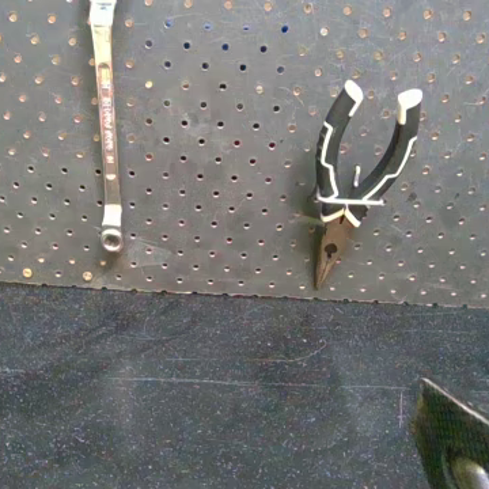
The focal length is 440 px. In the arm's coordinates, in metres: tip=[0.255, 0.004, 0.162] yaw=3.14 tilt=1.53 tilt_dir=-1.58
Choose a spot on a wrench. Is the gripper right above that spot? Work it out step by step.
Wrench: at (105, 122)
Spot straight below the gripper: below the picture
Gap right in the picture ≈ -0.075 m
Gap up in the picture ≈ 0.242 m
Picture right, in the arm's axes = (cos(yaw), sin(yaw)) = (cos(3.14), sin(3.14)) = (-1.000, 0.002)
Picture up, in the arm's axes = (-sin(yaw), cos(yaw)) = (-0.002, -1.000)
Move = gap right × picture right + gap up × picture up = -0.075 × (-1.000, 0.002) + 0.242 × (-0.002, -1.000) = (0.075, -0.242) m
New position = tip + move = (0.255, 0.004) + (0.075, -0.242) = (0.330, -0.238) m
Length of the move = √(0.075² + (-0.242)²) = 0.253 m
Lined up (within 0.02 m)? 0.253 ≥ 0.02, so no
